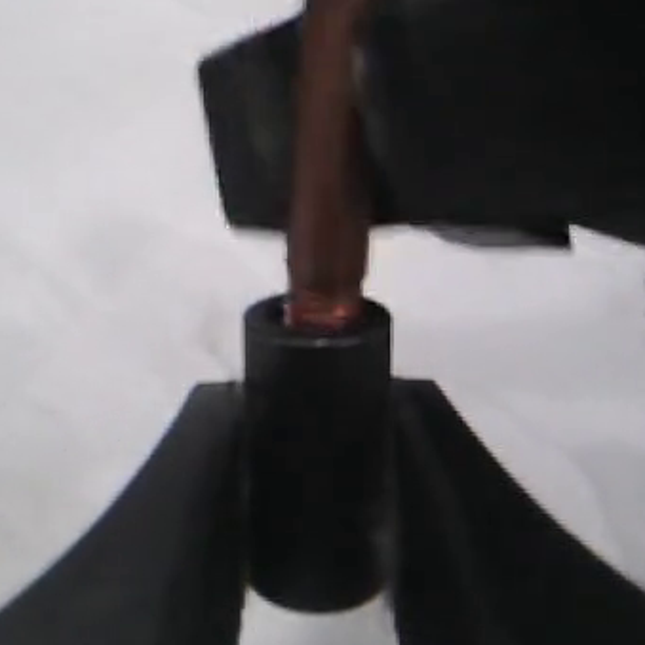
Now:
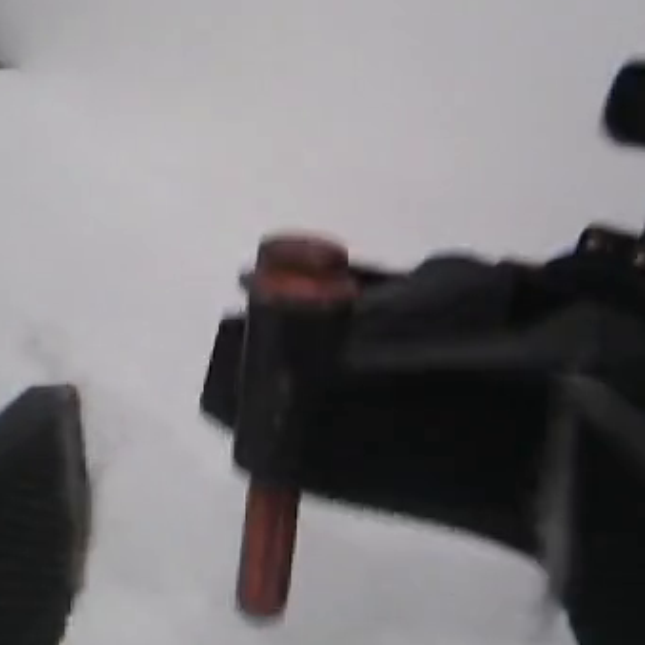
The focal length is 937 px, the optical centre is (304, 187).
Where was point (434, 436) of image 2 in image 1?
moved
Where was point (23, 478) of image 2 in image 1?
on the gripper
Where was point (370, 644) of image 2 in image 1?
hidden
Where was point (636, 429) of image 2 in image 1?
on the gripper
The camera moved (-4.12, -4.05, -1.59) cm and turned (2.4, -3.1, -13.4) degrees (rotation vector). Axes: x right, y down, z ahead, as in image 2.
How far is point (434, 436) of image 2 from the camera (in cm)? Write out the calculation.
Same point in image 1: it moved, so can't triangulate
Depth by eye ≈ 15.4 cm
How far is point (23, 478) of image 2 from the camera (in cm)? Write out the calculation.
Same point in image 1: it moves with the camera, so can't triangulate
Depth by eye ≈ 9.5 cm
